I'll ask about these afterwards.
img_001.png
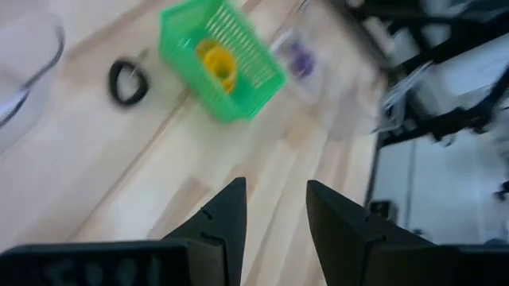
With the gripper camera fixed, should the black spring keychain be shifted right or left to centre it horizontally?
Right
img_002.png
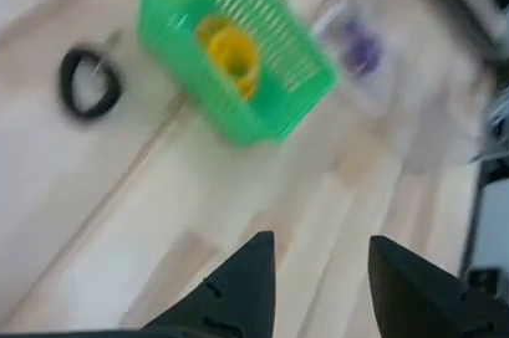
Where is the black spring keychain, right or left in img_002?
Left
